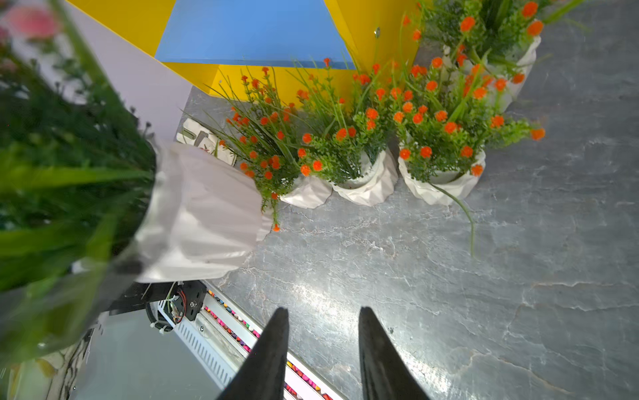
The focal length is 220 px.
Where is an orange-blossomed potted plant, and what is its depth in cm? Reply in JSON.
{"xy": [342, 153], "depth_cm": 22.4}
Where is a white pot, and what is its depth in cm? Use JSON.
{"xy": [462, 185], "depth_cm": 23.2}
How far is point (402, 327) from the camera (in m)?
0.294
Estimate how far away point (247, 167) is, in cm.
26.0
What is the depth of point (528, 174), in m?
0.264
